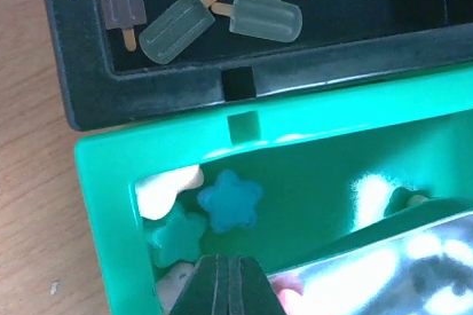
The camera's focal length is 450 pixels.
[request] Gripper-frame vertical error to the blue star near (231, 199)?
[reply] Down by 0.9 in
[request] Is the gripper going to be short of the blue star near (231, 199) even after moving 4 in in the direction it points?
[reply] No
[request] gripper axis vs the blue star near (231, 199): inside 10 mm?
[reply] No
